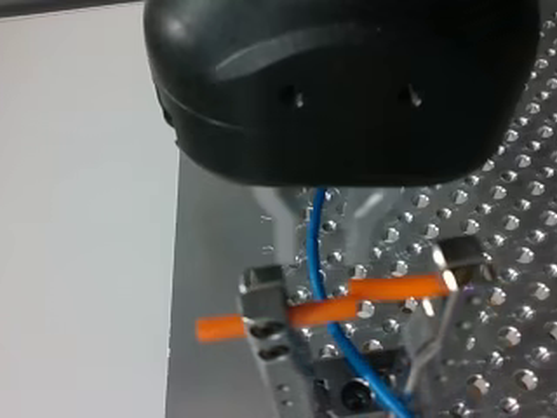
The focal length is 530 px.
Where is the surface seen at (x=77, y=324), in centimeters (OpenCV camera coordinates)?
(-10.5, 6.1, 27.7)

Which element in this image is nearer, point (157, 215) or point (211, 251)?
point (211, 251)

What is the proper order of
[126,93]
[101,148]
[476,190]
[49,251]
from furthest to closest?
1. [126,93]
2. [101,148]
3. [49,251]
4. [476,190]

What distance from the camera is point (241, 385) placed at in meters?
0.23

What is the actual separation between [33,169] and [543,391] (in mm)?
320

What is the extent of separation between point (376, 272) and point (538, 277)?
7.5cm

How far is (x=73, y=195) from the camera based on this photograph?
335 millimetres

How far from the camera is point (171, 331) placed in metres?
0.25

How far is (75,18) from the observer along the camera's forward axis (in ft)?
1.55

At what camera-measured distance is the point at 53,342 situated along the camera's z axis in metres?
0.27

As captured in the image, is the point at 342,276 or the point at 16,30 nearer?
the point at 342,276

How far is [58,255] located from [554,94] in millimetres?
310

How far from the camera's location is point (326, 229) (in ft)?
0.91

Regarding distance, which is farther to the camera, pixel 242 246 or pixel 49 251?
pixel 49 251

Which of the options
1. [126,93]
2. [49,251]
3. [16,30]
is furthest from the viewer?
[16,30]

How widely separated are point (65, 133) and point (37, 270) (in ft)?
0.37

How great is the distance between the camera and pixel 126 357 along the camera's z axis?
0.856ft

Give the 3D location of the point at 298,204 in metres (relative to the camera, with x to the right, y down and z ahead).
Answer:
(0.011, -0.002, 0.288)

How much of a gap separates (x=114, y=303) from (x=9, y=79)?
0.804ft

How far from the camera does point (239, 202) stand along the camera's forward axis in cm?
29.2

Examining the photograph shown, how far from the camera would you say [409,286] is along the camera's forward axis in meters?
0.07

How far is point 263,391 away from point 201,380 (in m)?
0.03

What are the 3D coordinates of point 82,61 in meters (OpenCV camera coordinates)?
(-0.154, -0.116, 0.424)
